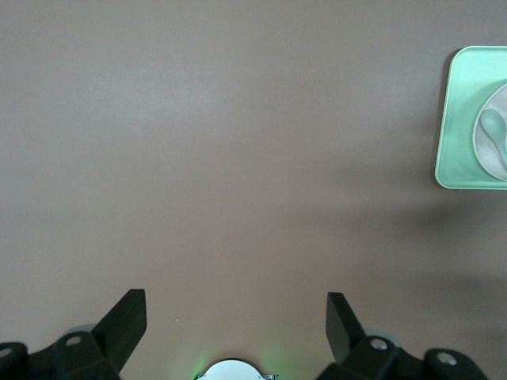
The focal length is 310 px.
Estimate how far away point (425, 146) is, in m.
0.61
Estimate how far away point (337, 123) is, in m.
0.60
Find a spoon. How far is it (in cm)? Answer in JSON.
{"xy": [492, 120], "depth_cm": 56.9}
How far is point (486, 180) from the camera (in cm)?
61.0
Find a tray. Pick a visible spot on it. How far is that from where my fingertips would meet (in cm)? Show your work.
Where the fingertips would meet: pixel (236, 309), depth ~ 16.4 cm
Tray: pixel (478, 71), depth ~ 56.9 cm
Ahead = object depth - fingertip depth = 56.9 - 16.4 = 40.5 cm
Right of the fingertips ~ 42.6 cm
Down from the fingertips ~ -29.0 cm
Straight-line distance = sqrt(ahead**2 + right**2 + down**2) = sqrt(40.5**2 + 42.6**2 + (-29.0)**2) = 65.5 cm
